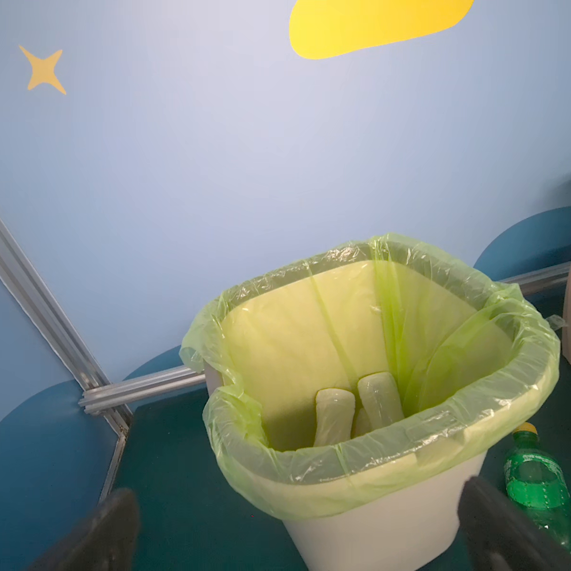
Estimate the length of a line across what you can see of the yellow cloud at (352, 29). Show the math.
Real size ~ 20.4 cm
Opposite edges: (290, 29), (444, 29)
Apparent size = 444 - 290 = 154 px
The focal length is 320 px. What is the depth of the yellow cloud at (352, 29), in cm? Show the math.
Depth = focal length * real size / apparent size = 320 * 20.4 / 154 = 42.4 cm
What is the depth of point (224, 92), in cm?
41.5
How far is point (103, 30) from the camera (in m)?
0.366
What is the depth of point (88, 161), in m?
0.430
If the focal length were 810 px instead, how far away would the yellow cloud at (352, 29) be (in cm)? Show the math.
Depth = focal length * real size / apparent size = 810 * 20.4 / 154 = 107.3 cm
